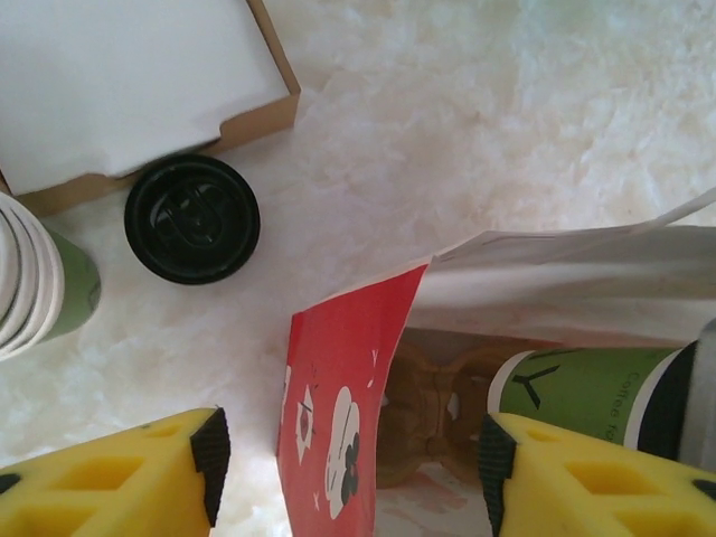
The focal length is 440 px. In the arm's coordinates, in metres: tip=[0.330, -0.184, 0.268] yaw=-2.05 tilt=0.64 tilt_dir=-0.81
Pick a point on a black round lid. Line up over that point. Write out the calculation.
Black round lid: pixel (191, 217)
Going straight down, the gripper lands at: (275, 361)
Offset right in the picture: about -0.064 m
Offset up in the picture: about 0.103 m
Picture right, in the arm's axes = (cos(yaw), sin(yaw)) = (cos(-2.05), sin(-2.05)) = (-0.461, -0.887)
Picture up, in the arm's axes = (-sin(yaw), cos(yaw)) = (0.887, -0.461)
Move = offset right * picture right + offset up * picture up = -0.064 * (-0.461, -0.887) + 0.103 * (0.887, -0.461) = (0.121, 0.009) m
New position = tip + move = (0.330, -0.184) + (0.121, 0.009) = (0.451, -0.175) m
Length of the move = sqrt(0.121^2 + 0.009^2) = 0.121 m
Lined up before moving (within 0.02 m)? 0.121 >= 0.02, so no
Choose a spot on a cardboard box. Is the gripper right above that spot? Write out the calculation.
Cardboard box: pixel (135, 78)
Going straight down, the gripper lands at: (275, 361)
Offset right in the picture: about -0.106 m
Offset up in the picture: about 0.199 m
Picture right, in the arm's axes = (cos(yaw), sin(yaw)) = (cos(-2.05), sin(-2.05)) = (-0.461, -0.887)
Picture up, in the arm's axes = (-sin(yaw), cos(yaw)) = (0.887, -0.461)
Move = offset right * picture right + offset up * picture up = -0.106 * (-0.461, -0.887) + 0.199 * (0.887, -0.461) = (0.225, 0.002) m
New position = tip + move = (0.330, -0.184) + (0.225, 0.002) = (0.555, -0.182) m
Length of the move = sqrt(0.225^2 + 0.002^2) = 0.225 m
Lined up (within 0.02 m)? 0.225 >= 0.02, so no
